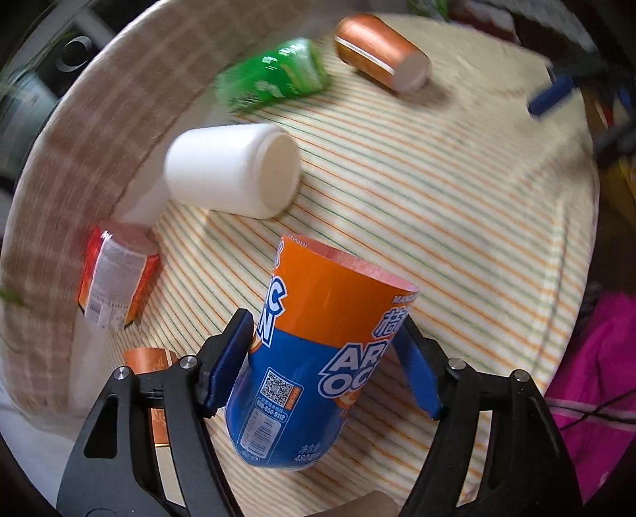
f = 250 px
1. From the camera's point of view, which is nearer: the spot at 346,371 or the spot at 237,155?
the spot at 346,371
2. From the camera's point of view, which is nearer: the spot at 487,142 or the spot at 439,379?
the spot at 439,379
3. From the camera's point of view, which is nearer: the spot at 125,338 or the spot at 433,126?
the spot at 433,126
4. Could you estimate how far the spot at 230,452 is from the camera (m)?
roughly 0.146 metres
